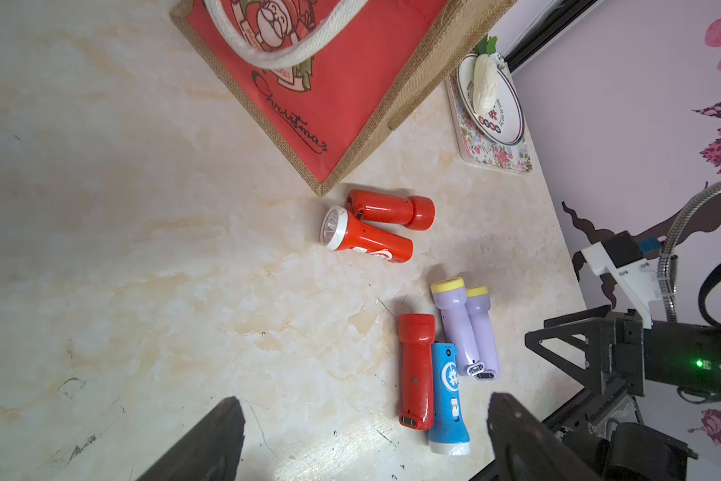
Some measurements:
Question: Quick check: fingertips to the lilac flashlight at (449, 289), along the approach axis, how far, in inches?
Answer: 10.5 inches

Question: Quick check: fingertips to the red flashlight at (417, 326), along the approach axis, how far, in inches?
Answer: 8.5 inches

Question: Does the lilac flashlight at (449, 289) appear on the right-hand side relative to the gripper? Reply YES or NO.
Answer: YES

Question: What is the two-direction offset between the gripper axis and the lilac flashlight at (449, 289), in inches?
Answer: Right: 4.5 inches, down: 5.4 inches

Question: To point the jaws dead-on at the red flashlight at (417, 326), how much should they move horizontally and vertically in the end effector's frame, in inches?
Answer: Right: 2.6 inches, down: 5.9 inches

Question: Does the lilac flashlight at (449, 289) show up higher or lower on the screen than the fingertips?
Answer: Higher

